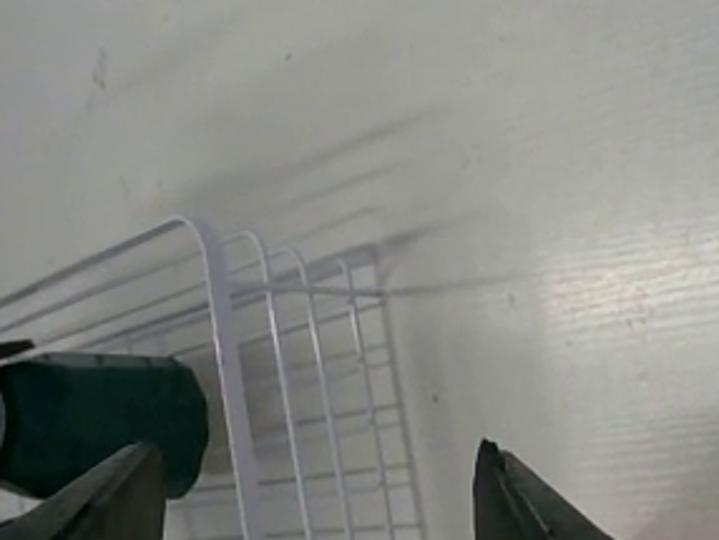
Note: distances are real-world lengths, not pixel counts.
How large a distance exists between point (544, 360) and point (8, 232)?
1.599 ft

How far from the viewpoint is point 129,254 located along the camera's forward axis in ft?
2.117

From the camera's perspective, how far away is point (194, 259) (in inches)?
23.48

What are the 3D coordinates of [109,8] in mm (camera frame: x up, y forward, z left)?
(171, 661, 165)

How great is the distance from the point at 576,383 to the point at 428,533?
0.113 meters

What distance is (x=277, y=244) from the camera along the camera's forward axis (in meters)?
0.546

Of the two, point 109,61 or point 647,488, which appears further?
point 109,61

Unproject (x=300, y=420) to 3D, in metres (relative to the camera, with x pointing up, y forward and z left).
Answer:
(-0.083, 0.533, 0.032)

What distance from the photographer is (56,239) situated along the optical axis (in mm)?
710

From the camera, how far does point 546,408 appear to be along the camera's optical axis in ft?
1.393

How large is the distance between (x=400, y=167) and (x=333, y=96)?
2.42 inches

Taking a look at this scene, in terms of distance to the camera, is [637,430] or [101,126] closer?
[637,430]

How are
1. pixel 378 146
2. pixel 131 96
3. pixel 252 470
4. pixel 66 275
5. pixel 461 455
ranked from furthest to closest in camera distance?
1. pixel 66 275
2. pixel 131 96
3. pixel 378 146
4. pixel 461 455
5. pixel 252 470

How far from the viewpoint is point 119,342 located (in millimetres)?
655

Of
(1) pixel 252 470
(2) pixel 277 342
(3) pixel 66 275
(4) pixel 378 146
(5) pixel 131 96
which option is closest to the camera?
(1) pixel 252 470

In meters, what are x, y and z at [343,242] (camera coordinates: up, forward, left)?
(0.013, 0.512, 0.009)

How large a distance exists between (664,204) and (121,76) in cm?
39.2

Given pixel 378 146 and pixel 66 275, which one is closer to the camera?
pixel 378 146

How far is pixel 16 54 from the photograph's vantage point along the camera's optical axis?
0.750 metres

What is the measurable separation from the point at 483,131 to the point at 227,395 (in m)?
0.166

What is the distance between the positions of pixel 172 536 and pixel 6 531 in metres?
0.533

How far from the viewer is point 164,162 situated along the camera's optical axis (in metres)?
0.620

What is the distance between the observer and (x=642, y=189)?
0.396m
